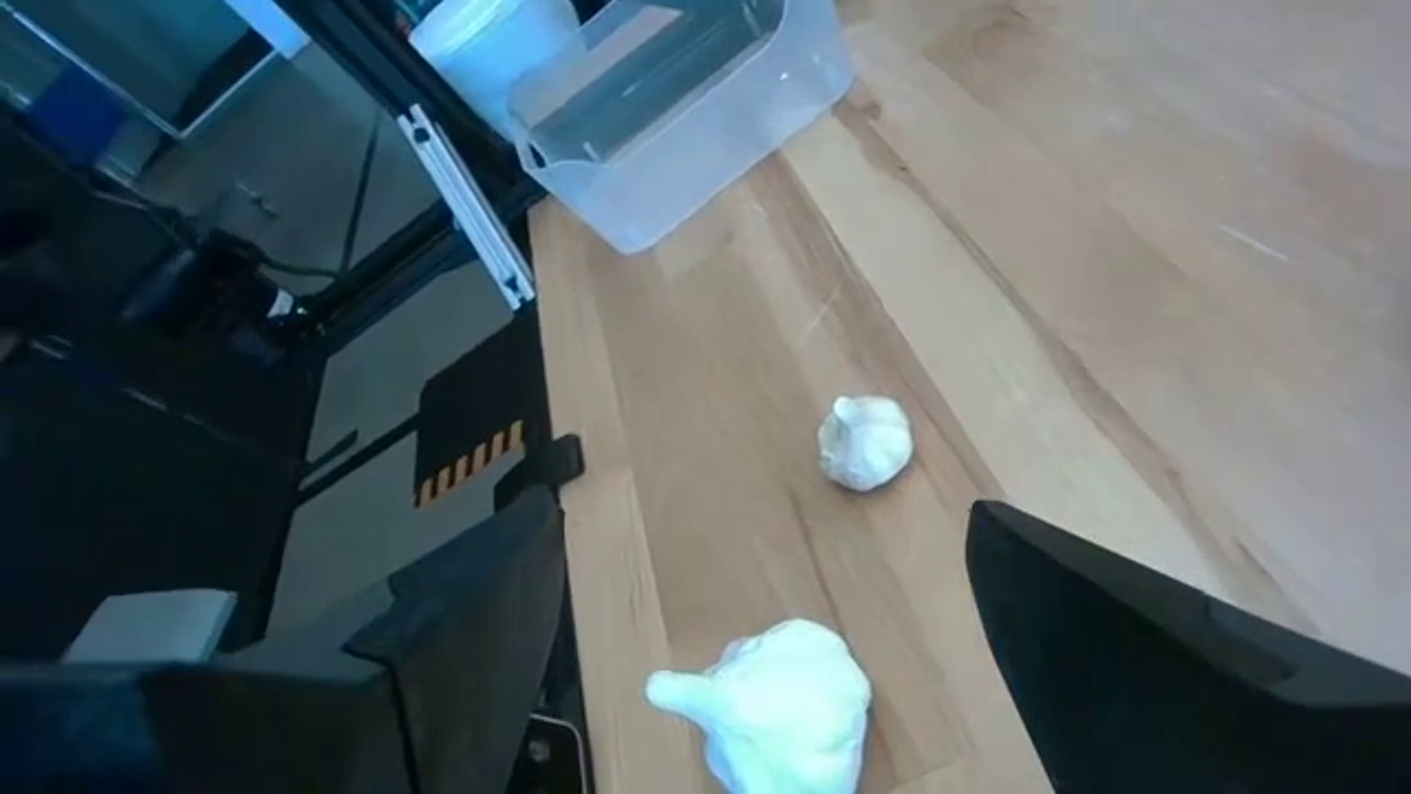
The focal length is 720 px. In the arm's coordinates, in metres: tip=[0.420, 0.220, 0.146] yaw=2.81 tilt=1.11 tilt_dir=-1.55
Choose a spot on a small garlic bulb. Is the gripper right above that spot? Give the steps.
Small garlic bulb: at (865, 433)
Going straight down, the gripper lands at: (1041, 715)
Offset right in the image ≈ -0.030 m
Offset up in the image ≈ 0.096 m
Image right, in the arm's axes = (cos(yaw), sin(yaw)) = (cos(2.81), sin(2.81)) = (-0.946, 0.326)
Image up, in the arm's axes = (-sin(yaw), cos(yaw)) = (-0.326, -0.946)
Move = offset right * image right + offset up * image up = -0.030 * (-0.946, 0.326) + 0.096 * (-0.326, -0.946) = (-0.003, -0.101) m
Target = tip + move = (0.420, 0.220) + (-0.003, -0.101) = (0.417, 0.119) m
Length of the move = sqrt((-0.003)^2 + (-0.101)^2) = 0.101 m
Lined up (within 0.02 m)? 0.101 >= 0.02, so no
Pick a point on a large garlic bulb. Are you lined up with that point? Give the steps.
Large garlic bulb: at (777, 704)
Going straight down, the gripper lands at: (1041, 715)
Offset right in the image ≈ -0.060 m
Offset up in the image ≈ 0.002 m
Image right, in the arm's axes = (cos(yaw), sin(yaw)) = (cos(2.81), sin(2.81)) = (-0.946, 0.326)
Image up, in the arm's axes = (-sin(yaw), cos(yaw)) = (-0.326, -0.946)
Move = offset right * image right + offset up * image up = -0.060 * (-0.946, 0.326) + 0.002 * (-0.326, -0.946) = (0.056, -0.021) m
Target = tip + move = (0.420, 0.220) + (0.056, -0.021) = (0.476, 0.199) m
Length of the move = sqrt(0.056^2 + (-0.021)^2) = 0.060 m
Lined up (within 0.02 m)? 0.060 >= 0.02, so no
